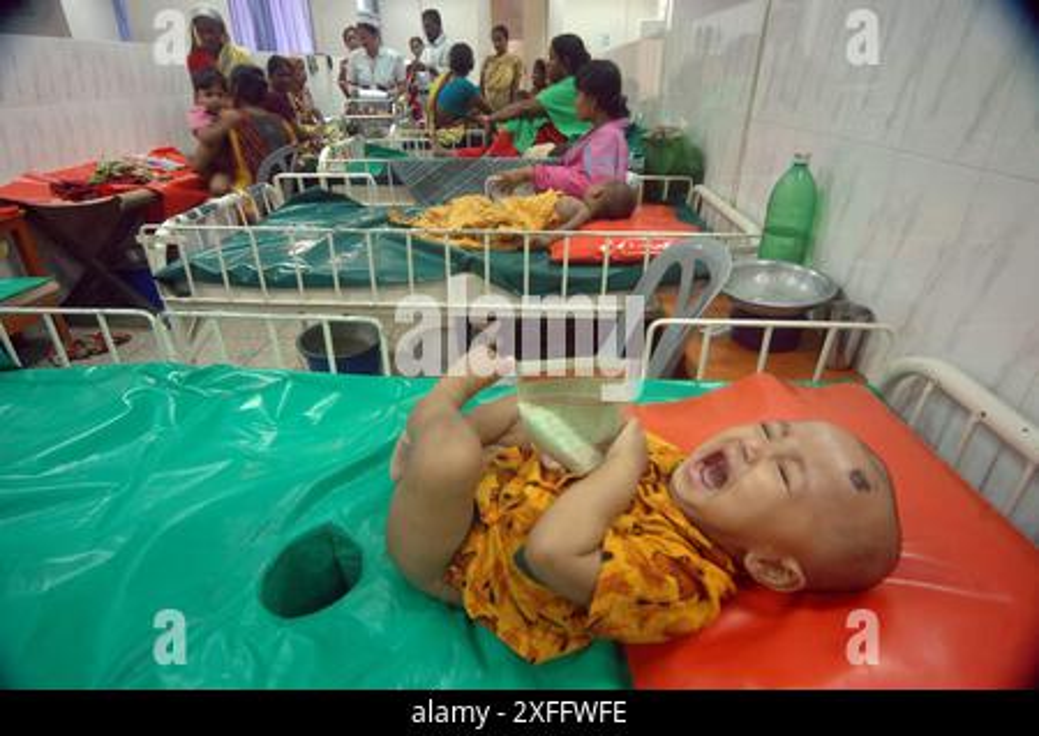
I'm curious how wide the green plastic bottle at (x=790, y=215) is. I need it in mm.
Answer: approximately 117 millimetres
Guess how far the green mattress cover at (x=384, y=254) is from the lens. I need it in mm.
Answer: approximately 2289 millimetres
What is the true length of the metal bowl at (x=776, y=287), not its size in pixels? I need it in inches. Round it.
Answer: approximately 11 inches
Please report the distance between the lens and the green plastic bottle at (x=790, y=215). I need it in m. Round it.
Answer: approximately 1.71 metres
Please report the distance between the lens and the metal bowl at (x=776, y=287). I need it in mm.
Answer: approximately 1640 millimetres
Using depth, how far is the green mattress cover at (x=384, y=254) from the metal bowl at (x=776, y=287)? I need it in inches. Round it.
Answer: approximately 51 inches
